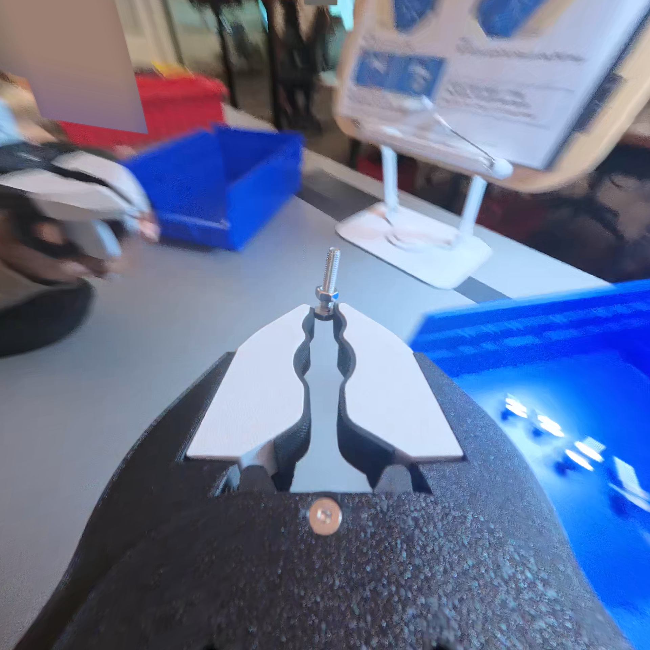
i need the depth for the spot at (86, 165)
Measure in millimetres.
195
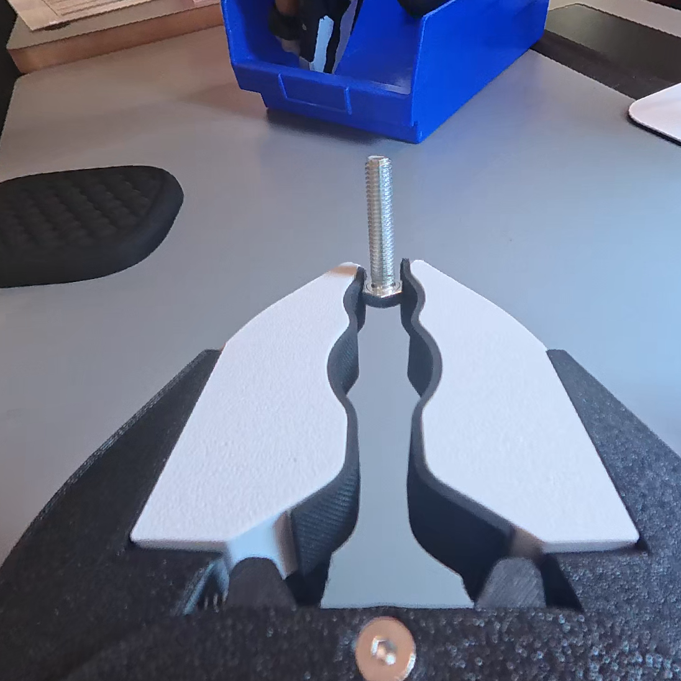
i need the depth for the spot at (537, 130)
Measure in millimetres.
399
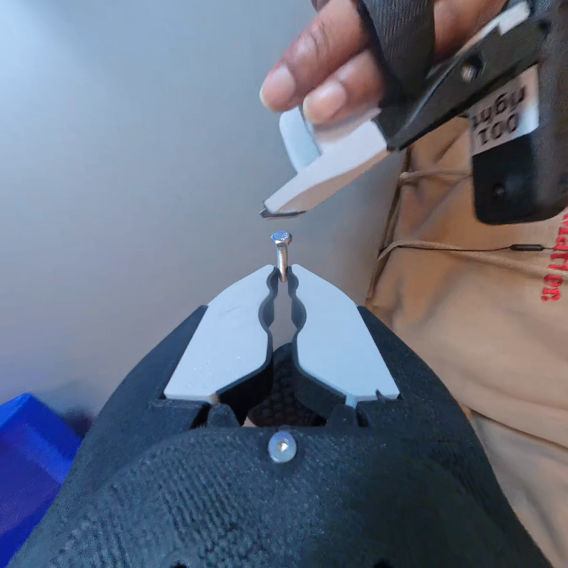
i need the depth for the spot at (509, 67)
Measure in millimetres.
90
